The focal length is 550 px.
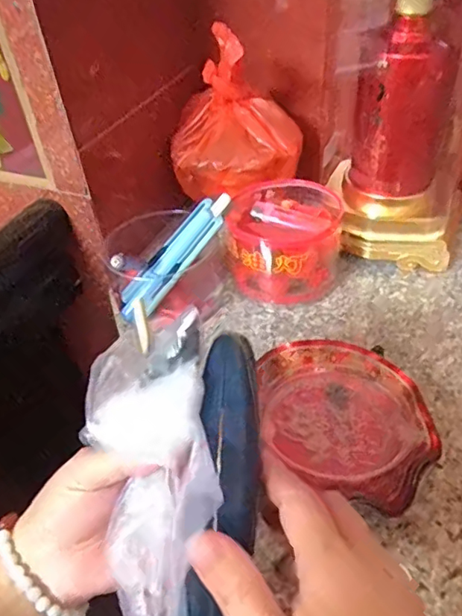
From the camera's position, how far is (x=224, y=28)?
50.8cm

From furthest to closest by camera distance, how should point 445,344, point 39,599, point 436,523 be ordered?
point 445,344 > point 436,523 > point 39,599

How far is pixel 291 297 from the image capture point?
551 millimetres

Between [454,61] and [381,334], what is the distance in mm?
252

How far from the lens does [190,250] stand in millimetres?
537

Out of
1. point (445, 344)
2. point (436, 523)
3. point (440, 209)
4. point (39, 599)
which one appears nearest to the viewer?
point (39, 599)

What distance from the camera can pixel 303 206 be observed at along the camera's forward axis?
1.907ft

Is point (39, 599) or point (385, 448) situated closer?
point (39, 599)

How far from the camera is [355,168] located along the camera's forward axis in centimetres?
56.7

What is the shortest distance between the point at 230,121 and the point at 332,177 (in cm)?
13.8

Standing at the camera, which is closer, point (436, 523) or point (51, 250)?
point (436, 523)

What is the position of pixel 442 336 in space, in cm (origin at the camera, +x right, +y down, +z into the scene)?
(19.3, 2.6, 50.4)

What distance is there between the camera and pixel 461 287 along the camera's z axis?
1.804 ft

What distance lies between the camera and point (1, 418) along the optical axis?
1.775ft

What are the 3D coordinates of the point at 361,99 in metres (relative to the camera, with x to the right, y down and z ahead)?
(0.125, -0.200, 0.524)

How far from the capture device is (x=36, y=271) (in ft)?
1.81

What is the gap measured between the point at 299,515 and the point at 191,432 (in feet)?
0.21

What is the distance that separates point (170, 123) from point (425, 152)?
0.30 m

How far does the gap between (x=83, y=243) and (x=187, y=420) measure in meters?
0.35

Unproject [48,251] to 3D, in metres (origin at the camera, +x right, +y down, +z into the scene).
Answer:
(-0.187, -0.058, 0.554)

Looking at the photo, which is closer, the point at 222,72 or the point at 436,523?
the point at 436,523

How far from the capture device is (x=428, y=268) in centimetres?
57.0

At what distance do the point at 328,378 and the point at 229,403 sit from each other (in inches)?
7.14
